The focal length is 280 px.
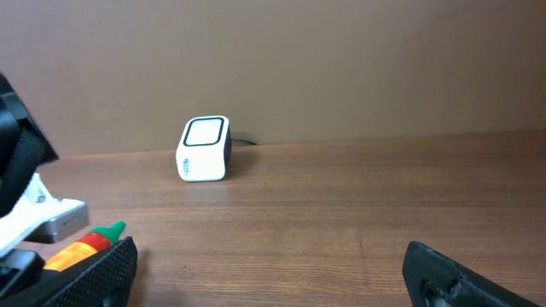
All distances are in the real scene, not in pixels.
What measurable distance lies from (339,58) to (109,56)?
1.586 ft

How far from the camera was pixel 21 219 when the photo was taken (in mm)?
214

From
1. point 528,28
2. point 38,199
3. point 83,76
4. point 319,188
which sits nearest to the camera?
point 38,199

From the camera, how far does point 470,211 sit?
37.5 centimetres

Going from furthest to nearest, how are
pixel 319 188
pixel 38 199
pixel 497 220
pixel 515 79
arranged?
pixel 515 79, pixel 319 188, pixel 497 220, pixel 38 199

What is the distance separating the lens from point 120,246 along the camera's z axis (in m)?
0.09

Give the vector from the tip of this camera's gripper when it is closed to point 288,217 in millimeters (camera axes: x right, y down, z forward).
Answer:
(26, 59, 304)

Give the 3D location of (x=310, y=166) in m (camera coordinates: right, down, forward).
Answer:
(0.077, 0.027, 0.530)

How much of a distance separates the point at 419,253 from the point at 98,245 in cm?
30.6

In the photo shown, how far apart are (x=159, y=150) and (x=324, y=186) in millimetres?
420

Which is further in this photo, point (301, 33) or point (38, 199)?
point (301, 33)

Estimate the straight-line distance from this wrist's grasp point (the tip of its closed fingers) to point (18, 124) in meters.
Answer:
0.17

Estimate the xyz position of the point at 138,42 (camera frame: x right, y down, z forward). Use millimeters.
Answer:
(-272, -228, 568)

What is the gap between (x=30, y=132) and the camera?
164mm

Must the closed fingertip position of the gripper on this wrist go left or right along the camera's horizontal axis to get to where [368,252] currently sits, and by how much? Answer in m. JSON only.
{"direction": "right", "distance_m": 0.116}

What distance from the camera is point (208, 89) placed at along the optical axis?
601 mm

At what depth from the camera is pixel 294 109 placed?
1.986 ft

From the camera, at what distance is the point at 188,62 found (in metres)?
0.58

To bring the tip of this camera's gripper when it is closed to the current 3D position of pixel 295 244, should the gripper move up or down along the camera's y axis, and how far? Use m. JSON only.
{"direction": "down", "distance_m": 0.082}

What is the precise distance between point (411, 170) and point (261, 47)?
367 mm

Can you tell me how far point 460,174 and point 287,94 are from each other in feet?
1.15

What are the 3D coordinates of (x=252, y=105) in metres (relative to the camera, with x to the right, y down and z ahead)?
(-0.040, -0.104, 0.609)

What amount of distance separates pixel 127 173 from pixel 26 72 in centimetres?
33.7

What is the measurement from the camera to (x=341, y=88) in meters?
0.58

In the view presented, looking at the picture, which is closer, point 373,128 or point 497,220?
point 497,220

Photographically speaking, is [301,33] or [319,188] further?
[301,33]

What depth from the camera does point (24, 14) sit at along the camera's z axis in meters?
0.56
